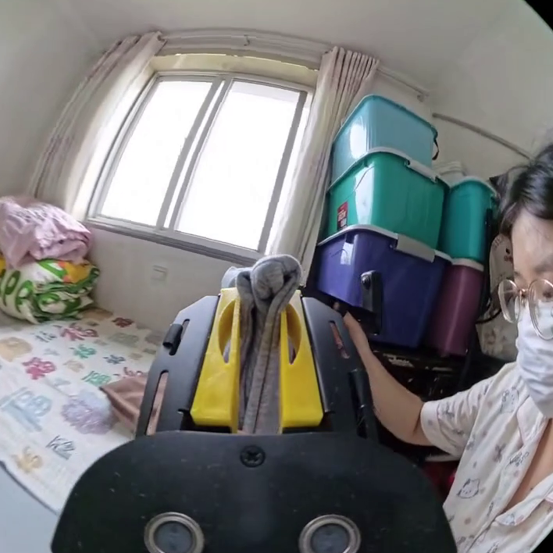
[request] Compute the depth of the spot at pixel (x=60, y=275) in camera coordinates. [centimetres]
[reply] 91 cm
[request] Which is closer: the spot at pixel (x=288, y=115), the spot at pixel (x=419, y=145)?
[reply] the spot at pixel (x=419, y=145)
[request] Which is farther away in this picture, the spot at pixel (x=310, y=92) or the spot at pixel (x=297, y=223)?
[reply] the spot at pixel (x=310, y=92)
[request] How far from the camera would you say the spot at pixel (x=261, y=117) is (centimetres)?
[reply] 162 cm
